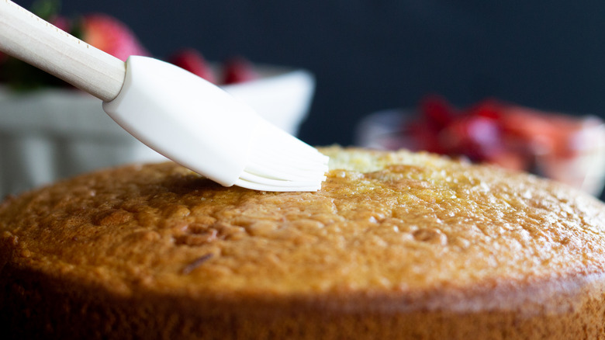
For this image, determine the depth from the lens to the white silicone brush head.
0.318 meters.

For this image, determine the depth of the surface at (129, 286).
0.294 meters.

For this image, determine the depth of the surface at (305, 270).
0.290 meters.

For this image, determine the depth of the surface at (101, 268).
0.303 meters.

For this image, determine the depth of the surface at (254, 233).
0.308 meters.

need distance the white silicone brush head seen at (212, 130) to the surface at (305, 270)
0.063 meters.

